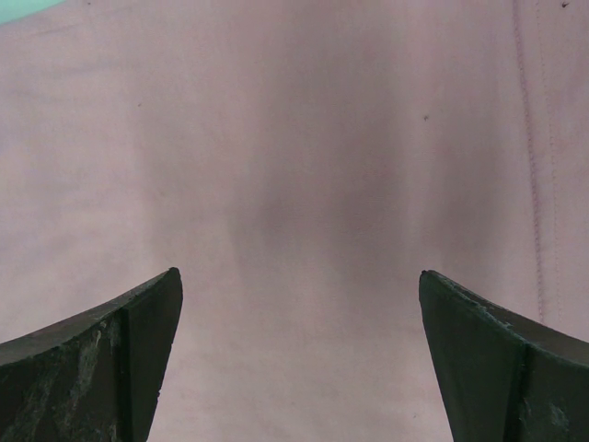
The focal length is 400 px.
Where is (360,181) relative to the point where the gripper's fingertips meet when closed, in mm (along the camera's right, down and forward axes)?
(25, -38, 14)

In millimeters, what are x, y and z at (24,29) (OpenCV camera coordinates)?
(-135, -95, 202)

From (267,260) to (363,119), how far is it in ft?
0.25

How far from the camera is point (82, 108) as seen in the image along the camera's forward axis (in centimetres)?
20.0

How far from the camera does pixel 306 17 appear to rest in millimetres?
157

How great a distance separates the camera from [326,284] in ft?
0.58

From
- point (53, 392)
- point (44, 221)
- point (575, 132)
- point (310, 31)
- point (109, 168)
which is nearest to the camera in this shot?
point (53, 392)

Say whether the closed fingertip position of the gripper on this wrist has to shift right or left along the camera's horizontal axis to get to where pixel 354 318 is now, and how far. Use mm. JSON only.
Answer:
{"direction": "right", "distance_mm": 25}

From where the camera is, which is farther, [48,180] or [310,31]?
[48,180]

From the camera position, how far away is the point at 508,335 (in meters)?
0.09

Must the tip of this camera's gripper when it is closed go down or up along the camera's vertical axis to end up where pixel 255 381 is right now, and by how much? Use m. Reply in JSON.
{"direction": "down", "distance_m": 0.059}

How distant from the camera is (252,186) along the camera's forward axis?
179 mm

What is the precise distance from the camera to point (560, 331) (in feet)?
0.49

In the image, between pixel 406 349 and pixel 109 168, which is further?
pixel 109 168

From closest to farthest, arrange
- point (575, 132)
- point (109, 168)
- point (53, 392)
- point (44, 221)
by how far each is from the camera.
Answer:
point (53, 392)
point (575, 132)
point (109, 168)
point (44, 221)

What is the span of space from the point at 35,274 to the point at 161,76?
140 mm

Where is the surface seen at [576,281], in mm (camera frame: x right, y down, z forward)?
(106, 23, 143)

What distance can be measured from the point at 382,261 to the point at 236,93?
9.5 cm

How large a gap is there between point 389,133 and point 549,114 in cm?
5.6

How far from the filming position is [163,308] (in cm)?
13.0

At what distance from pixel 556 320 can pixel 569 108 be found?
0.08 m

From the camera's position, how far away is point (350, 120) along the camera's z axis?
159 millimetres

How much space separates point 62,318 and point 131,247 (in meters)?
0.07

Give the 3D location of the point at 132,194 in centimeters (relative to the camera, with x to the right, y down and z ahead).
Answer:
(-8.0, -1.3, 20.1)

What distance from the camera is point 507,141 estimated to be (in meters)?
0.14

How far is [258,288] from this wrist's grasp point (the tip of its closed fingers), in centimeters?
4.4

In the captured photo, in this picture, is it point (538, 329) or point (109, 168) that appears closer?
point (538, 329)
